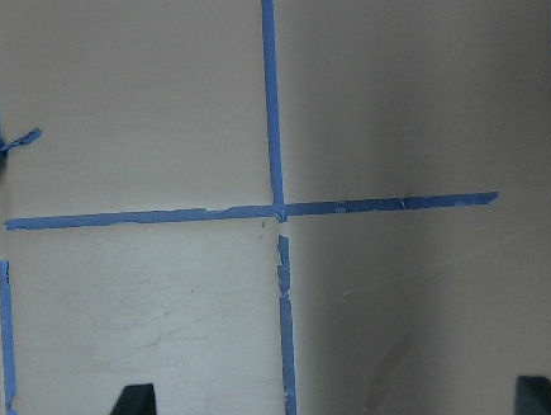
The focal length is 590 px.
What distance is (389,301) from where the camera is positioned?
1.639 feet

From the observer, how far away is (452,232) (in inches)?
19.45

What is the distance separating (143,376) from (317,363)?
14.9cm

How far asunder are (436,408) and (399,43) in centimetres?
31.0

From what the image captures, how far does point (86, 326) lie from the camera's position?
51.0 cm

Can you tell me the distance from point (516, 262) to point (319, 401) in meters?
0.20

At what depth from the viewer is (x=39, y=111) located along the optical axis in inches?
19.69

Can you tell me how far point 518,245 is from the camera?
1.616 feet

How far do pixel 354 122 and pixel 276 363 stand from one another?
0.706 feet

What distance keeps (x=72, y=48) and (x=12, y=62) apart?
5.3cm

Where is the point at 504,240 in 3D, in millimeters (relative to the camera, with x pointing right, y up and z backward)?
(194, -28, -493)

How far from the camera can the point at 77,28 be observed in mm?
495

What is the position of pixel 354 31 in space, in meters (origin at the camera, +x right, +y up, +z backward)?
(0.066, 0.148, -0.486)

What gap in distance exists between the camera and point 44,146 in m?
0.50

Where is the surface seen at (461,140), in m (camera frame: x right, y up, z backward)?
(0.157, 0.057, -0.489)

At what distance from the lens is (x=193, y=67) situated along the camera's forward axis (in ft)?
1.62

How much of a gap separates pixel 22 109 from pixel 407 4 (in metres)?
0.34

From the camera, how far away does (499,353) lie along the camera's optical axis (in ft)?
1.64
